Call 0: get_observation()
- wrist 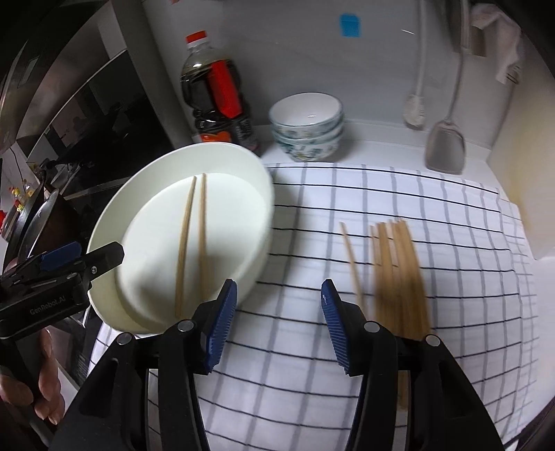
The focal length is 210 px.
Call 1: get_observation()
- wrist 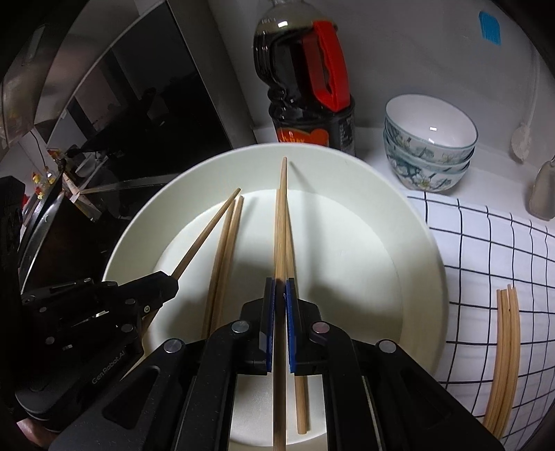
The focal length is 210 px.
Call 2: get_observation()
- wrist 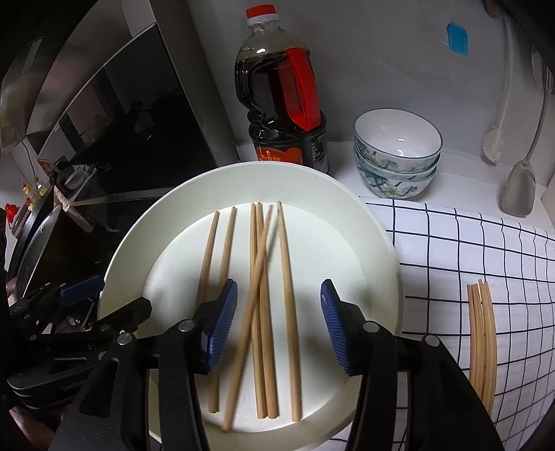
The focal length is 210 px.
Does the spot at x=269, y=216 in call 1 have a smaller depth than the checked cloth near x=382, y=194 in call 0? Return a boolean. true
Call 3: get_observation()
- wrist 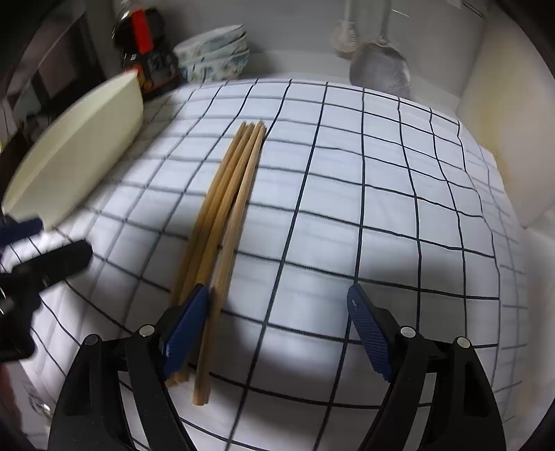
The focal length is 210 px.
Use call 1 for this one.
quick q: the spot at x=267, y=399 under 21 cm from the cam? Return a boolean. true
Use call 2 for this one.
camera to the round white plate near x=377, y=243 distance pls 15.7 cm
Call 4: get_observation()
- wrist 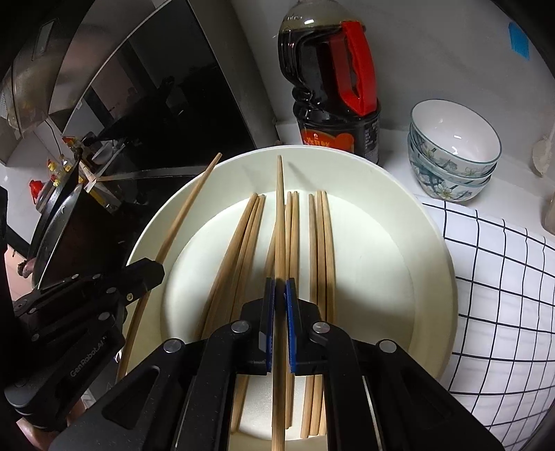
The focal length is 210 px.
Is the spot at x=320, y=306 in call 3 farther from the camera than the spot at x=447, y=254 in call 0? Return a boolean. false
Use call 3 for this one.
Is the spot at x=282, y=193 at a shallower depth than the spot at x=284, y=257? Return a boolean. false
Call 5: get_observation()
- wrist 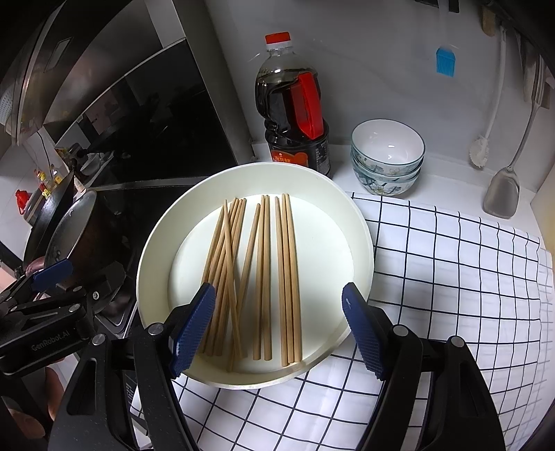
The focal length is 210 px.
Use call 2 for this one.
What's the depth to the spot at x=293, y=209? 25.3 cm
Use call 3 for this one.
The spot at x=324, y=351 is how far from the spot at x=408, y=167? 17.6 cm
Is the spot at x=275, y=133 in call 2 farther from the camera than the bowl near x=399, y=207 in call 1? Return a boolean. true
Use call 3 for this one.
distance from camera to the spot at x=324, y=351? 10.5 cm
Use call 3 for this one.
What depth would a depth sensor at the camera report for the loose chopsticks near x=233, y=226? 14.0 cm
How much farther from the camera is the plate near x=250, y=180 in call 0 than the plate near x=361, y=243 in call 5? 8.1 cm
